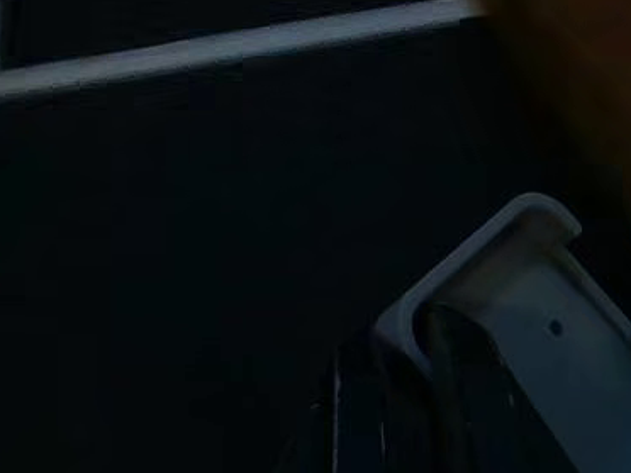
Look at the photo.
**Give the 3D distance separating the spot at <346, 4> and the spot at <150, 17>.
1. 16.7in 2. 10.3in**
2. 10.3in

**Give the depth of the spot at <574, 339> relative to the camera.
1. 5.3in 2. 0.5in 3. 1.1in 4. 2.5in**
1. 5.3in

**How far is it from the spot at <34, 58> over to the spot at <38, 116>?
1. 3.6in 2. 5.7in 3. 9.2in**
1. 3.6in

